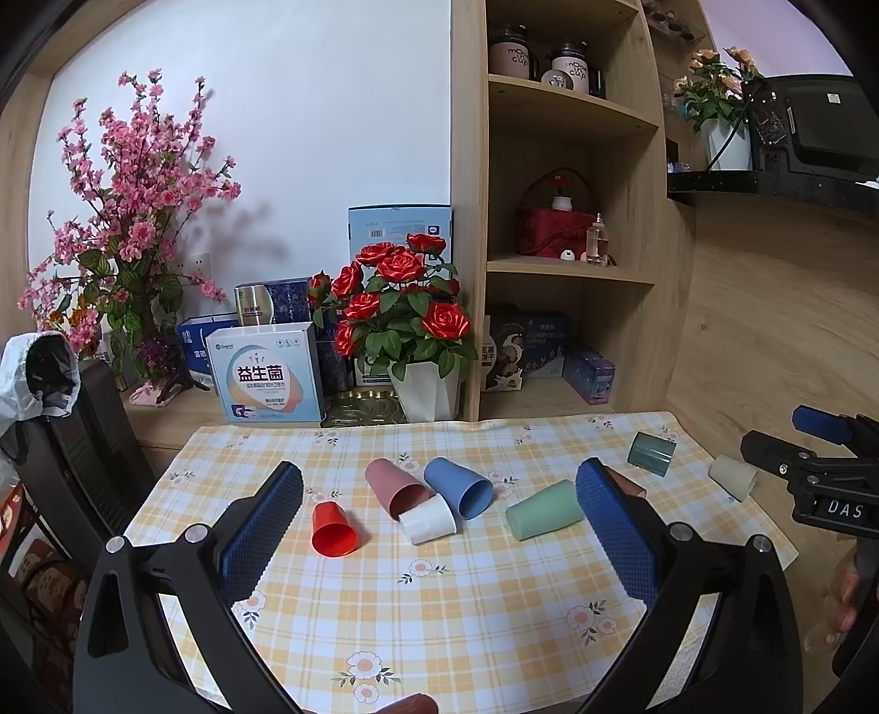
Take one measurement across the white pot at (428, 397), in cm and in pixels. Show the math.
Physical size ≈ 13.5 cm
Edge pixels: (397, 394), (459, 389)
Apparent size = √((459 − 397)² + (394 − 389)²) = 62 px
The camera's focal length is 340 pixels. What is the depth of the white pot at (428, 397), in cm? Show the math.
Distance from the camera = focal length × physical size / apparent size = 340 × 13.5 / 62 = 74.0 cm
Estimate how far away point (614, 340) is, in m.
0.834
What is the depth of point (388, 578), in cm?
38.5
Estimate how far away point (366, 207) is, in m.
0.802
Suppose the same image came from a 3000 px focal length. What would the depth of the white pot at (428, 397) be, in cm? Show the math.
Distance from the camera = focal length × physical size / apparent size = 3000 × 13.5 / 62 = 653.2 cm
